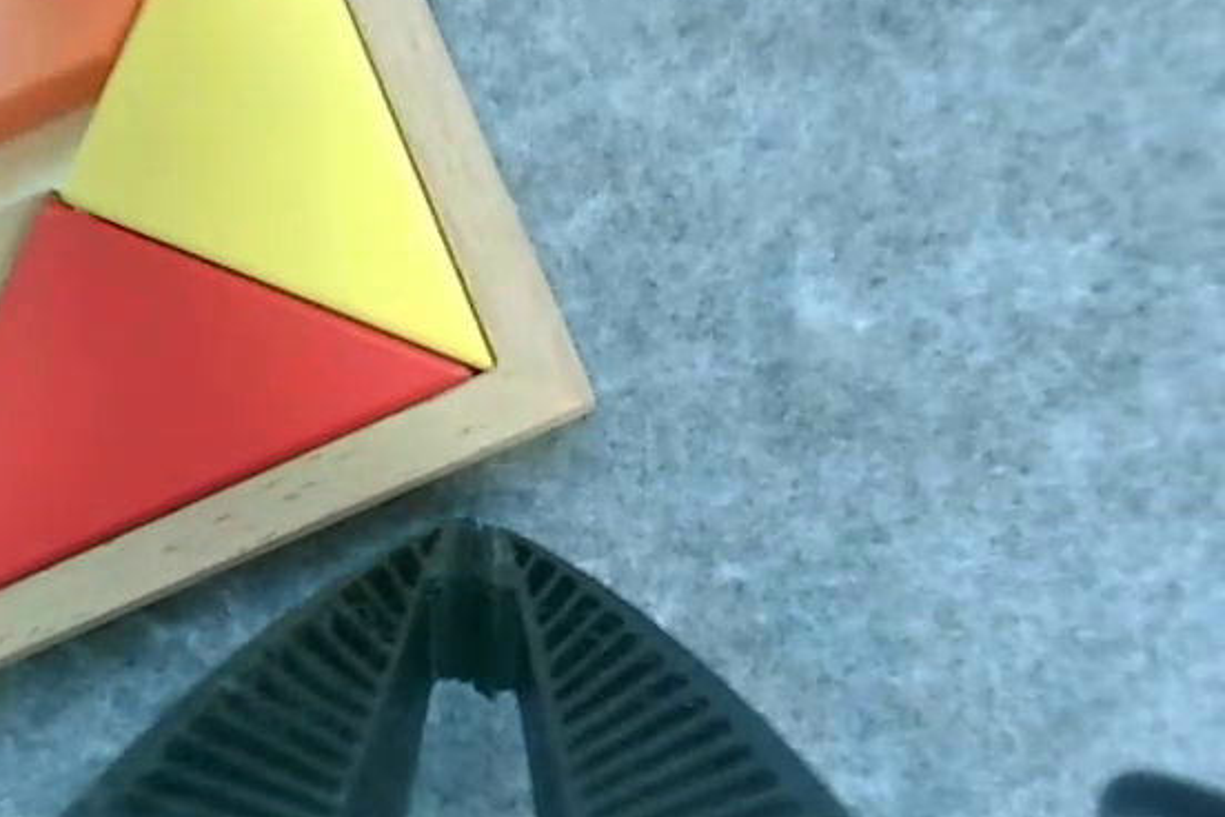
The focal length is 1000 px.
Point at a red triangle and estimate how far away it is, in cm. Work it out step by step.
Position in the image: (143, 378)
Opposite edges: (39, 218), (169, 512)
Size in the image = sqrt((169 - 39)**2 + (512 - 218)**2) = 321 px
Real size ~ 4.7 cm
Depth = focal length * real size / size in the image = 1000 * 4.7 / 321 = 14.6 cm
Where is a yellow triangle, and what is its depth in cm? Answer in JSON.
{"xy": [240, 145], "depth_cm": 14.0}
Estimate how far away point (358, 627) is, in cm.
10.2
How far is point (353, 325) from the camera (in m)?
0.14
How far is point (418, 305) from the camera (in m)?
0.13
